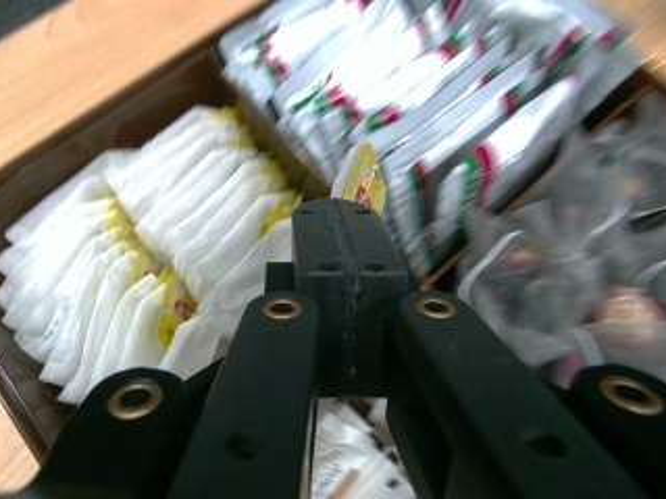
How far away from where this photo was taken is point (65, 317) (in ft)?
0.513

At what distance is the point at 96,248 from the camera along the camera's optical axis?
0.166 m

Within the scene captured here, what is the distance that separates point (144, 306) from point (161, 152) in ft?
0.205

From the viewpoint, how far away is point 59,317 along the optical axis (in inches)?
6.18

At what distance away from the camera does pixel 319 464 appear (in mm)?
146

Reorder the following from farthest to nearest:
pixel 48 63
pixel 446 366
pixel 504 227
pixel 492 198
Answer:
pixel 48 63, pixel 492 198, pixel 504 227, pixel 446 366

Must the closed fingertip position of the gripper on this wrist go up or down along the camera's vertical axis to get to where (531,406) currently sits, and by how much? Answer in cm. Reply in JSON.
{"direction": "down", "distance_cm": 1.8}

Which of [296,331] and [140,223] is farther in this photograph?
[140,223]

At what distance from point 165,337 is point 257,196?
65 millimetres

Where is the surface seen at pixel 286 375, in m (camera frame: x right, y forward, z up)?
(-0.007, 0.062, -0.017)

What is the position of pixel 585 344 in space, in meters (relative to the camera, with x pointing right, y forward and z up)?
(0.079, 0.147, -0.030)

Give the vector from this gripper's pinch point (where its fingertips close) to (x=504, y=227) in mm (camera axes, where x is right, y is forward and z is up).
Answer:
(55, 43, 9)

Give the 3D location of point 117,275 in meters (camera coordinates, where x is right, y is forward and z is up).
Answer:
(-0.082, 0.166, -0.010)

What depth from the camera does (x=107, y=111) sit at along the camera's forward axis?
0.538 ft

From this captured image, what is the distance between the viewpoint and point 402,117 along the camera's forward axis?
167mm

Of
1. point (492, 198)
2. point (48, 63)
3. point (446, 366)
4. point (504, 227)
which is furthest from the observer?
point (48, 63)

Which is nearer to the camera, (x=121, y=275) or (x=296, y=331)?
(x=296, y=331)

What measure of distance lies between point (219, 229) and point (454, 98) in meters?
0.103

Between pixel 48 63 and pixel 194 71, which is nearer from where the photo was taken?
pixel 194 71

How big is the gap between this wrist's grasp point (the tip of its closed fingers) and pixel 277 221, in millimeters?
75

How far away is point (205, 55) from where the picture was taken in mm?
177

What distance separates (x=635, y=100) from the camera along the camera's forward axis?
0.187 m

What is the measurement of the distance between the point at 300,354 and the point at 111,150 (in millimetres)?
151

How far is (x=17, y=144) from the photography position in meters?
0.220

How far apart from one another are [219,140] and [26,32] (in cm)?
15.7

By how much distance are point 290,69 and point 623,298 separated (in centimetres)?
14.4

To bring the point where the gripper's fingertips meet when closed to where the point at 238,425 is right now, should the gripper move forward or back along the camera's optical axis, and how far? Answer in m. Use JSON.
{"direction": "back", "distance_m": 0.059}
